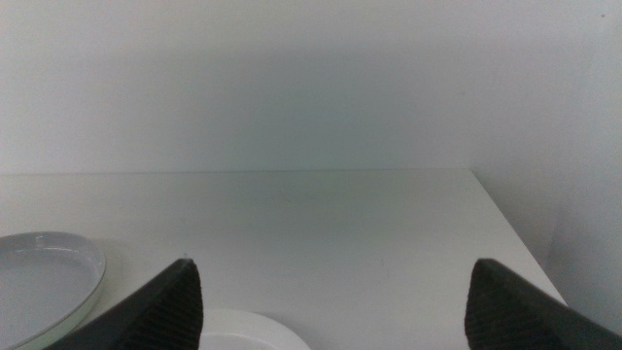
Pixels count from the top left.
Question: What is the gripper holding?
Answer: The gripper isn't holding anything.

Question: Estimate the real-world distance between pixel column 30, row 262 and the grey bowl at pixel column 44, row 277. [millimetres]
Answer: 34 millimetres

Question: Which object, the white bowl at pixel column 248, row 333 or pixel column 195, row 282, has more distance to the camera?
Answer: the white bowl at pixel column 248, row 333

Question: Say the depth of the grey bowl at pixel column 44, row 277. [millimetres]
Answer: 431 millimetres

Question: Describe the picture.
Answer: Two black gripper fingers reach over a pale surface with two shallow round dishes, with plain light walls behind.

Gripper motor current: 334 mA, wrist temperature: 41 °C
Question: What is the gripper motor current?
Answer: The gripper motor current is 334 mA.

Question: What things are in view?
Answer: two round dishes, black gripper fingers, pale surface, plain walls

